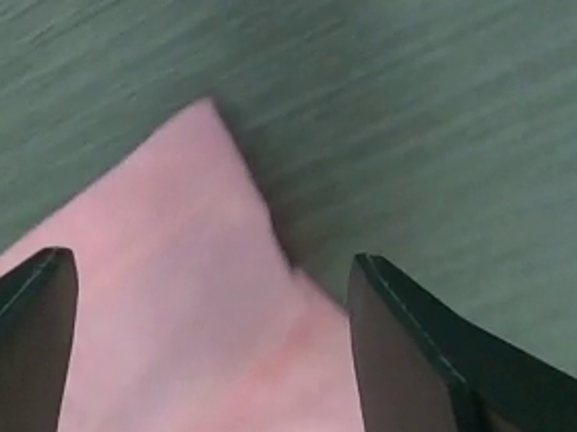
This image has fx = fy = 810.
[INFO] the point at (435, 282) z-depth: 192 mm
[INFO] d(the point at (563, 348), the point at (329, 249)): 57 mm
[INFO] distance from the point at (513, 96) to the point at (547, 81): 8 mm
[INFO] sensor-to-point at (238, 122) distance: 197 mm
[INFO] the point at (513, 96) distance to camera: 183 mm
[INFO] the point at (563, 348) range from camera: 188 mm
[INFO] distance from camera to the point at (329, 249): 196 mm
[INFO] straight-line distance the point at (238, 122) to the point at (265, 114): 7 mm
